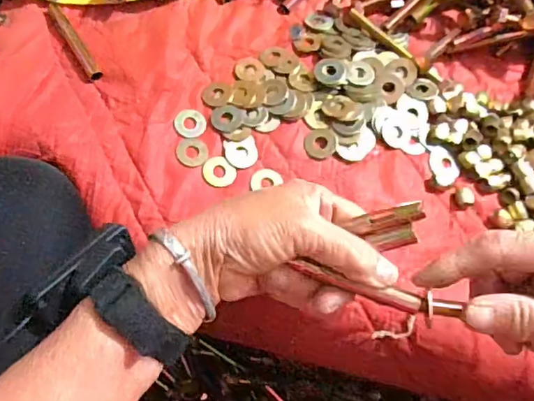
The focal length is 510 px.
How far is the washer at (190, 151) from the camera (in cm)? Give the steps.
Endpoints: (175, 153), (208, 153)
True size ≈ 2.6 cm
Size in pixels = 208 − 175 = 33 px
Depth = focal length × true size / size in pixels = 510 × 2.6 / 33 = 40.2 cm
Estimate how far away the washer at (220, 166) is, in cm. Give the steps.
Endpoints: (201, 171), (236, 171)
True size ≈ 2.7 cm
Size in pixels = 236 − 201 = 35 px
Depth = focal length × true size / size in pixels = 510 × 2.7 / 35 = 39.3 cm
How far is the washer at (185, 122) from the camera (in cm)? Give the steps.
Endpoints: (173, 123), (206, 123)
True size ≈ 2.6 cm
Size in pixels = 206 − 173 = 33 px
Depth = focal length × true size / size in pixels = 510 × 2.6 / 33 = 40.2 cm
